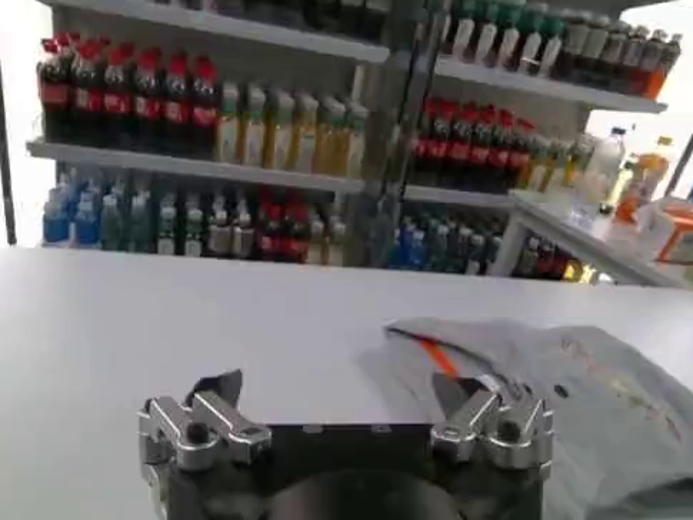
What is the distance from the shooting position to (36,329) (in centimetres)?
38.7

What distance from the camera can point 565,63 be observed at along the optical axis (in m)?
1.479

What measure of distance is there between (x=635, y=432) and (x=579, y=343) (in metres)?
0.127

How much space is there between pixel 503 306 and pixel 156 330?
1.420 ft

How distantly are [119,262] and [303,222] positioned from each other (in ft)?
2.885

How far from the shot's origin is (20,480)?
0.863ft

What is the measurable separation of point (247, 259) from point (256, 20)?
25.39 inches

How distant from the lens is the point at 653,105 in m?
1.617

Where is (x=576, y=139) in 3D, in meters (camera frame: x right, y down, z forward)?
(0.774, -0.408, 1.656)

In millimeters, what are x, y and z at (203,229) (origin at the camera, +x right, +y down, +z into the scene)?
(-417, -89, 1346)

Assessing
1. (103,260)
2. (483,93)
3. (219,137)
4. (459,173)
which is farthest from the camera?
(483,93)

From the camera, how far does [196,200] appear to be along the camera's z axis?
1.384m

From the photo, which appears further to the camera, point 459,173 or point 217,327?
point 459,173

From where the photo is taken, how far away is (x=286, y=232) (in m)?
1.386

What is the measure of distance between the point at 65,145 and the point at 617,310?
4.000 feet

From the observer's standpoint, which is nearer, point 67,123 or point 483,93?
point 67,123

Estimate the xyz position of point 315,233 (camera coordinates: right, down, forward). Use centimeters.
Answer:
(-9.6, -7.8, 140.5)

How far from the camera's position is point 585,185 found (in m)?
1.171

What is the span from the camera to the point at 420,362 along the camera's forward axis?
1.544 ft

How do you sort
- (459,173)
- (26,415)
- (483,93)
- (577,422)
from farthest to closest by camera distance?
(483,93), (459,173), (577,422), (26,415)

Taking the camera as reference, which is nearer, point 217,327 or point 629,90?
point 217,327

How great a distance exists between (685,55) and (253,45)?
1.923 metres

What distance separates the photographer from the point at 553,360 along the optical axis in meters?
0.475
